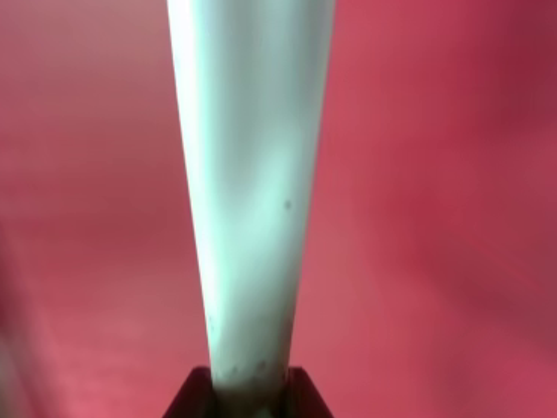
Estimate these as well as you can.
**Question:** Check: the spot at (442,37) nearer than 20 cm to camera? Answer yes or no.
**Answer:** yes

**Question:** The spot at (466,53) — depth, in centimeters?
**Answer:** Depth: 11.6 cm.

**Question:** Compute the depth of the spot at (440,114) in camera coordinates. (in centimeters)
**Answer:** Close to 12.3 cm.

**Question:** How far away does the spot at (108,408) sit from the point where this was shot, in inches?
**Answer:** That's 8.9 in.

